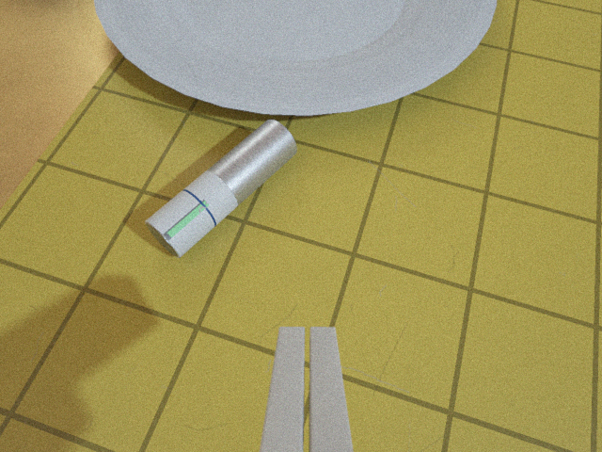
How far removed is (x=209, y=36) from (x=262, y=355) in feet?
0.521

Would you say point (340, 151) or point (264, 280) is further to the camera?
point (340, 151)

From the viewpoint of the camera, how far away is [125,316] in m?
0.167

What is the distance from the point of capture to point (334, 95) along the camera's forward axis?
0.660 ft

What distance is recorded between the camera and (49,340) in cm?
16.2

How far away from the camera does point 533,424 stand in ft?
0.494

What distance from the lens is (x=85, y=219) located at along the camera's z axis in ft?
0.609

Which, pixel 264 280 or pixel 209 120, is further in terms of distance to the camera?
pixel 209 120

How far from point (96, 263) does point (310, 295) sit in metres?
0.082

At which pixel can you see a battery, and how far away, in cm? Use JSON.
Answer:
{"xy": [221, 188], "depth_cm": 17.3}

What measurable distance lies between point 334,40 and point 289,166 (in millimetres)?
77

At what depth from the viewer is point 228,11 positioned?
0.791ft

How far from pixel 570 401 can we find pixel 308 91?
154mm

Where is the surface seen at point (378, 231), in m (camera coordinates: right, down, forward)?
(0.031, 0.002, 0.184)

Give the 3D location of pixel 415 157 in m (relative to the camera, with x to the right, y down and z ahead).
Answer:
(0.050, -0.030, 0.202)

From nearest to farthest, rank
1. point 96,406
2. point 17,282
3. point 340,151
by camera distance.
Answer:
point 96,406 → point 17,282 → point 340,151

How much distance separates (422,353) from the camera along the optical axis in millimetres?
161

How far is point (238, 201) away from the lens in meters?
0.179
